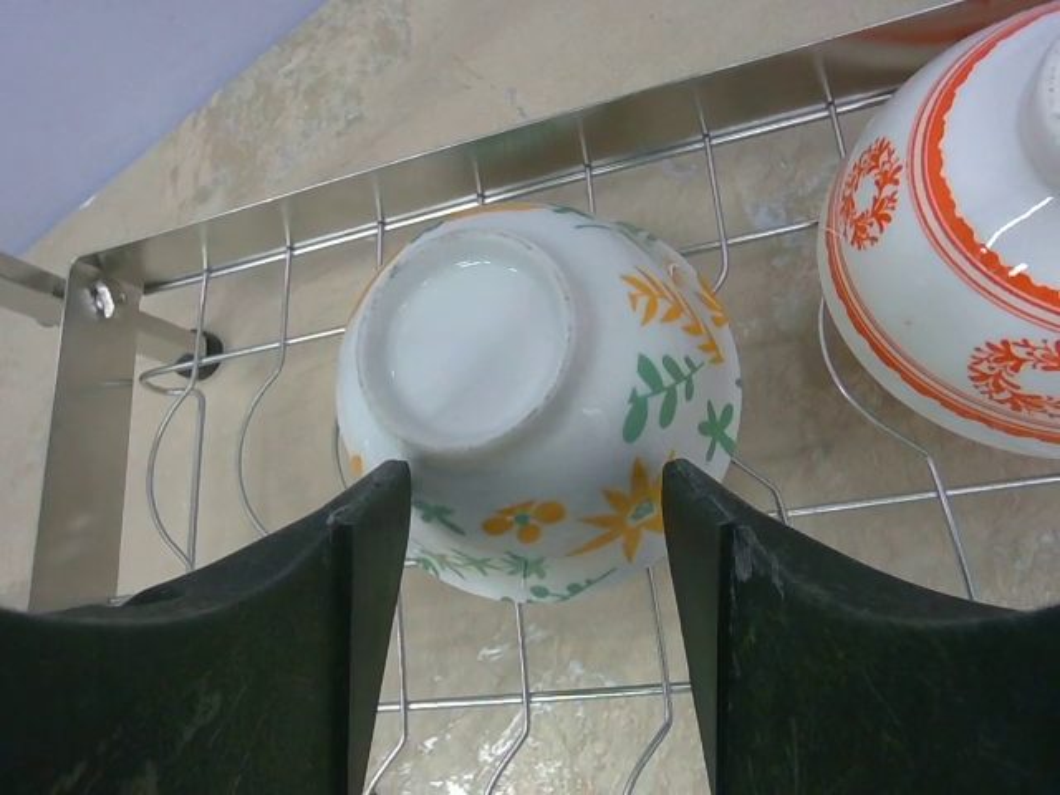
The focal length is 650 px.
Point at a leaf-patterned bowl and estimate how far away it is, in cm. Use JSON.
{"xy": [535, 355], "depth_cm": 13.9}
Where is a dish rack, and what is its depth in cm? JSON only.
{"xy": [746, 207], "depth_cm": 24.6}
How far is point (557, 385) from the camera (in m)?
0.136
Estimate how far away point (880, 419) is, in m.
0.214
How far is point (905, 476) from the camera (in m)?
0.207
